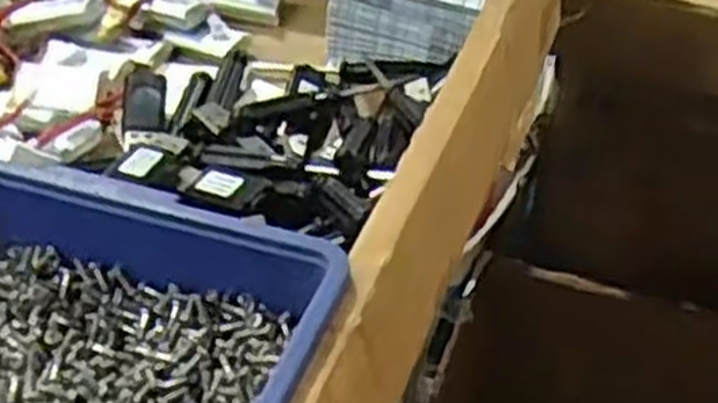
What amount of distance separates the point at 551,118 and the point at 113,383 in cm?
64.6

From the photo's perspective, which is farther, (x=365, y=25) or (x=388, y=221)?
(x=365, y=25)

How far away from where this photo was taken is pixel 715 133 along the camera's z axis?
0.741 m

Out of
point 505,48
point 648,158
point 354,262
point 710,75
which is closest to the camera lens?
point 354,262

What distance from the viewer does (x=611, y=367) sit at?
944 mm

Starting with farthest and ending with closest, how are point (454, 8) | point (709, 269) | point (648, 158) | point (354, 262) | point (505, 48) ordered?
point (709, 269), point (648, 158), point (454, 8), point (505, 48), point (354, 262)

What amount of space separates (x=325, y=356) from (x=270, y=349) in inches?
1.01

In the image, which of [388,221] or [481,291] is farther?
[481,291]

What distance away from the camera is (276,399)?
24.5 centimetres

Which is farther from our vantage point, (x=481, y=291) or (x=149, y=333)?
(x=481, y=291)

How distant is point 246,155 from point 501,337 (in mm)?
638

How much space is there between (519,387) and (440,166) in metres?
0.735

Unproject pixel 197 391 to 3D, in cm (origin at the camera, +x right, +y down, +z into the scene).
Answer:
(-4.5, 5.3, 27.7)

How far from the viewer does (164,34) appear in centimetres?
45.7

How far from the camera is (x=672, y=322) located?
857mm

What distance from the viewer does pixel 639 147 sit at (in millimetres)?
776

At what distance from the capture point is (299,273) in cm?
28.1

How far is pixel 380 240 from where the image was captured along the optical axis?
0.285 m

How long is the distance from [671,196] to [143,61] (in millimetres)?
514

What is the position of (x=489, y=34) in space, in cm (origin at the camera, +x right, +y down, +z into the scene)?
(4.7, -5.9, 36.6)

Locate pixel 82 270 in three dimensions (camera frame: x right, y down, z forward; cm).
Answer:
(-8.3, 2.1, 30.3)

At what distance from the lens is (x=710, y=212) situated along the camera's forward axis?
820mm

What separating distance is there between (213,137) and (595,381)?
67.9 centimetres
